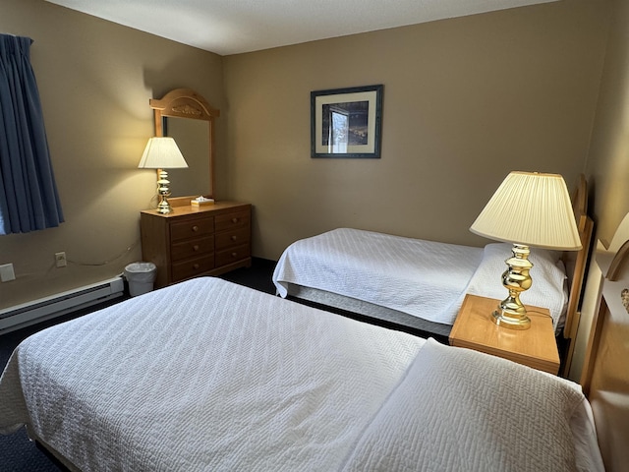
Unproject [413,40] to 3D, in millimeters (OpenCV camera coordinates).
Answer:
(857, -1692, 3115)

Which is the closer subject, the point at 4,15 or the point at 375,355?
the point at 375,355

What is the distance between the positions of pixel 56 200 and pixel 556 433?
326 cm

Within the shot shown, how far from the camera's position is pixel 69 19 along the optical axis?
9.22ft

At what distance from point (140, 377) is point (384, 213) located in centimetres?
273

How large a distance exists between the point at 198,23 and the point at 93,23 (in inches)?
32.7

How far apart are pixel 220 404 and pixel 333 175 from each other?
290cm

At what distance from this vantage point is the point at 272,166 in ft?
13.3

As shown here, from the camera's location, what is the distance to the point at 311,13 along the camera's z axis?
2.88 meters

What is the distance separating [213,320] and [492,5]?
2.96 metres

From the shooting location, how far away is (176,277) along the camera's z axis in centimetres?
338

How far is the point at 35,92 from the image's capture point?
2584mm

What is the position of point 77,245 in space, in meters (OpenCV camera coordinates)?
(-2.02, 0.08, 3.05)

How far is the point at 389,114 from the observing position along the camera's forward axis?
10.9ft

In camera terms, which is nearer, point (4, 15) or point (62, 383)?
point (62, 383)

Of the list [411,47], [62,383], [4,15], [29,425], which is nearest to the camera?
[62,383]

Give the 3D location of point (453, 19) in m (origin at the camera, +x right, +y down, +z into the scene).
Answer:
(1.13, -1.77, 2.93)

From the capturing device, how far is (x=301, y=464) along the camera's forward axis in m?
0.87

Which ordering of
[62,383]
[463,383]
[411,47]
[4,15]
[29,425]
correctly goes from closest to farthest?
[463,383] → [62,383] → [29,425] → [4,15] → [411,47]

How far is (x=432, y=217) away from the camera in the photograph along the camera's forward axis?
3266mm

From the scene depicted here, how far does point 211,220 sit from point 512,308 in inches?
113

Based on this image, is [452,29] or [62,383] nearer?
[62,383]

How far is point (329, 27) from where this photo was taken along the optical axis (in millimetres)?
3188
